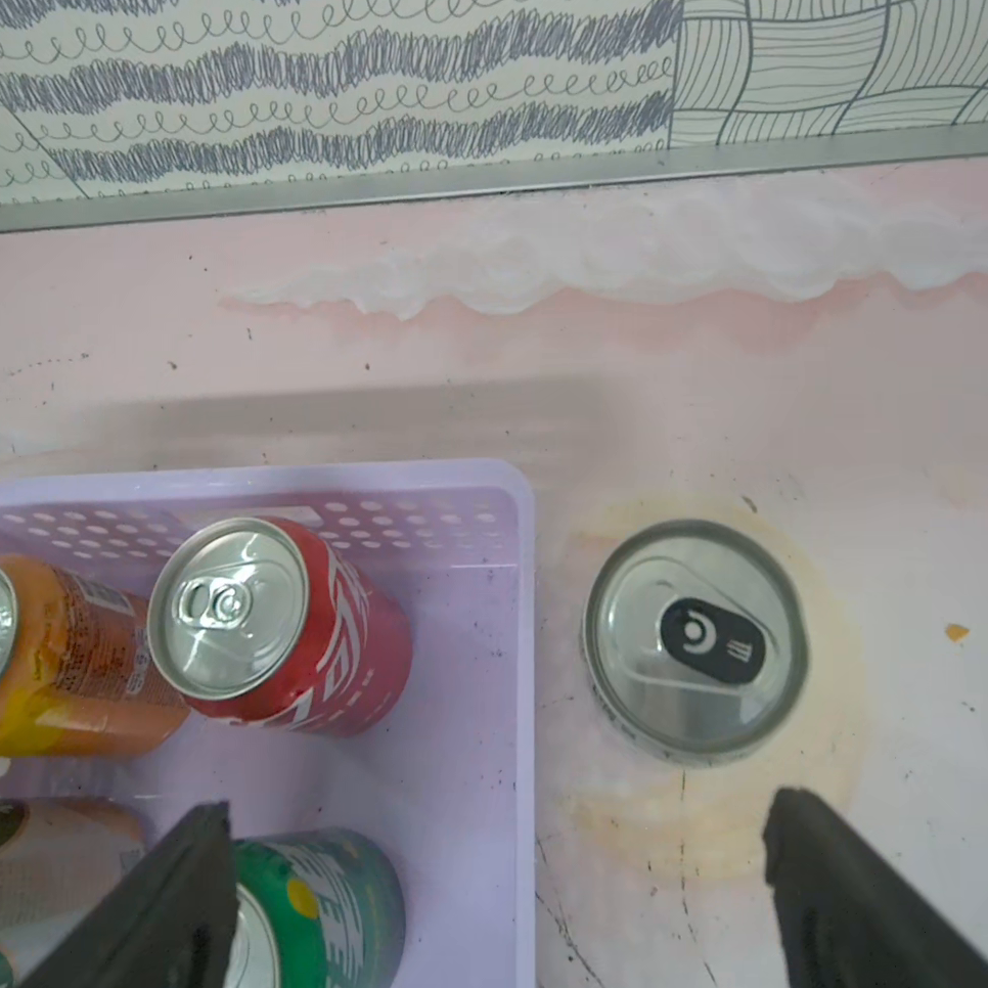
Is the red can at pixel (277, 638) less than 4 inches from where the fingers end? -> No.
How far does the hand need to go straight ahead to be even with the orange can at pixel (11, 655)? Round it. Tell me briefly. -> Still 4 inches.
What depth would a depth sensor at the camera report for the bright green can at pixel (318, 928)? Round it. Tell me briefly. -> Estimated at 8 inches.
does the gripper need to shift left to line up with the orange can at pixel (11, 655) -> Yes.
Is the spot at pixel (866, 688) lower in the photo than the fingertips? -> No.
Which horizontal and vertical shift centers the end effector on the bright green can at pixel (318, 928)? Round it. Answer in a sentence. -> You'd go 2 inches to the left and 5 inches down.
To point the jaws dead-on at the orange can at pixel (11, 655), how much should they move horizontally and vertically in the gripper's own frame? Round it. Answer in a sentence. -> To line the gripper up with the orange can at pixel (11, 655) in its own frame, it should move 6 inches to the left and 3 inches down.
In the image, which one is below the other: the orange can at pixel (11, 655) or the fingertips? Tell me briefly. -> The fingertips appear below the orange can at pixel (11, 655) in the image.
